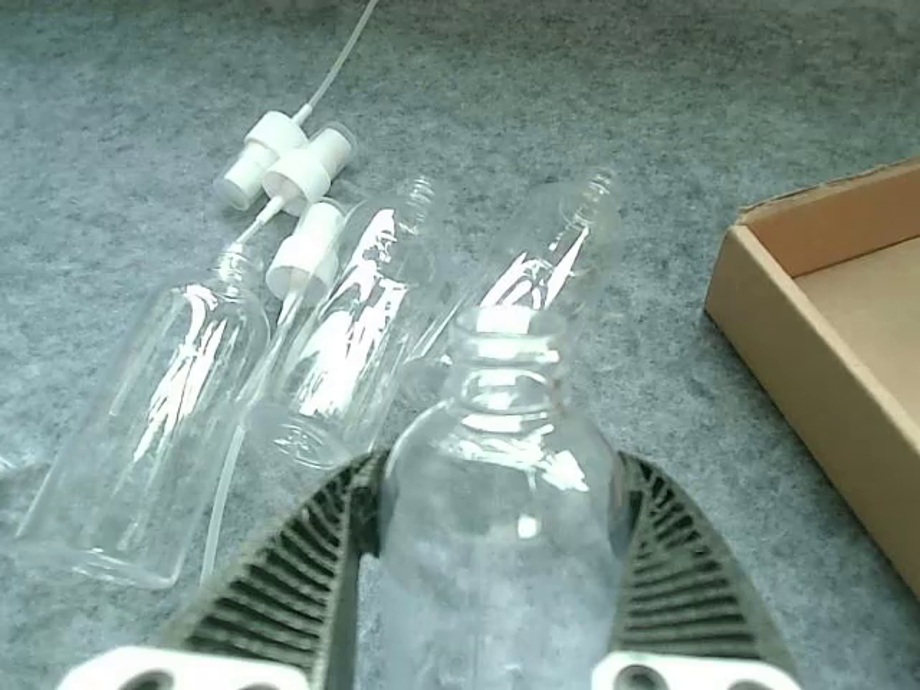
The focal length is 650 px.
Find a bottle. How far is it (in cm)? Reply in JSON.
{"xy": [117, 509], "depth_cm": 20.2}
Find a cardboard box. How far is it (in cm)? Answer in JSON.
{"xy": [835, 293], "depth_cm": 23.3}
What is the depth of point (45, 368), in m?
0.23
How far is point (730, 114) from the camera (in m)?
0.29
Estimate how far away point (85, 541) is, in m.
0.20
